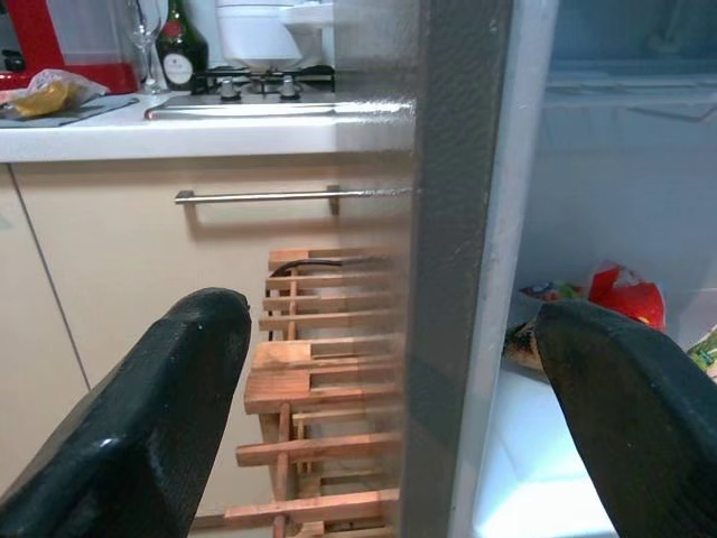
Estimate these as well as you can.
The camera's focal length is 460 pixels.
Work out how far the spot at <640, 393> is from the spot at <355, 448>. Use millimeters. Roughly is fine.
266 mm
Please compare the spot at <355, 448> and the spot at <579, 419> and say which is nearer to the camera.
the spot at <579, 419>
Report the point-to-point distance between the spot at <630, 87> and the spot at <640, 133>. Use millimeters. Roughly is fine.
34 mm
Camera distance of the spot at <630, 87> in millimeters? Roughly is fine.
326 mm
How far off is the spot at <326, 312> from the spot at <180, 362> in millimeters? Roughly is fine.
418 mm
140 mm — is the spot at <640, 133> closer than that to the camera? Yes or no?
no
Depth reading at the spot at <180, 362> in millimeters? Roughly is fine.
67 mm
